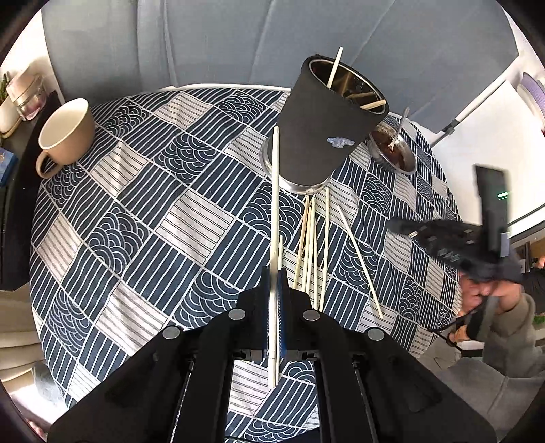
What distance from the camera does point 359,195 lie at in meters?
0.342

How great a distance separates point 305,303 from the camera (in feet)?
0.275

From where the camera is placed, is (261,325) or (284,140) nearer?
(261,325)

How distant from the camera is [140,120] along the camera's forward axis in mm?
267

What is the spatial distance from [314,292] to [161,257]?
19.3 centimetres

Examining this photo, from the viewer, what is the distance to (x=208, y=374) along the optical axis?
0.044 meters

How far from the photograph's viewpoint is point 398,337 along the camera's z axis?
0.880 ft

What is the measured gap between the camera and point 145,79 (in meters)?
0.259

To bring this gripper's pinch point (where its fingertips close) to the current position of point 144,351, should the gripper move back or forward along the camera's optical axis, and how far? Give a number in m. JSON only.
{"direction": "back", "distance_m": 0.083}

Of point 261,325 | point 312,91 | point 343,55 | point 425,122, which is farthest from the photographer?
point 425,122

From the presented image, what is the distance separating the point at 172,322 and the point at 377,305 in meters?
0.287

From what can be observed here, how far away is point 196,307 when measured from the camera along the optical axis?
0.211m

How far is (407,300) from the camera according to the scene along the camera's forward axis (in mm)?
298

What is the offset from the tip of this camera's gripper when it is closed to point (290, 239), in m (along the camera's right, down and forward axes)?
(0.025, -0.013, 0.144)

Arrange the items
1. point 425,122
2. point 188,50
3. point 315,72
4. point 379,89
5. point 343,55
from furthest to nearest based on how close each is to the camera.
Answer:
point 425,122
point 379,89
point 343,55
point 188,50
point 315,72

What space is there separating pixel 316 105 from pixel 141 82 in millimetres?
322

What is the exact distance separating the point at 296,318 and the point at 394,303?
0.304 meters

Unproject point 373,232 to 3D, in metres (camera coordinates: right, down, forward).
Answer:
(0.170, 0.018, 0.321)

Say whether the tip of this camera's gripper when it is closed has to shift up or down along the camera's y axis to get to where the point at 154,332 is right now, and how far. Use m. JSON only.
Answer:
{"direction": "down", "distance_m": 0.090}

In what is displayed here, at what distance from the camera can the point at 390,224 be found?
230 mm

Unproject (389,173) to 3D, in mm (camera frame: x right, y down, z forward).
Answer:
(256, -104, 394)

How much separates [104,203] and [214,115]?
22.0 centimetres

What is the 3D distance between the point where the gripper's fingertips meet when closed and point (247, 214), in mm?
148

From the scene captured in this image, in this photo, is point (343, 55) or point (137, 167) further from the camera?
point (343, 55)

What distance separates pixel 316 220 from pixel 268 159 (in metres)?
0.111

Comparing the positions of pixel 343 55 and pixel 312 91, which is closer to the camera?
pixel 312 91

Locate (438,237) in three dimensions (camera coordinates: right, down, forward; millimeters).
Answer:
(167, 16, 161)
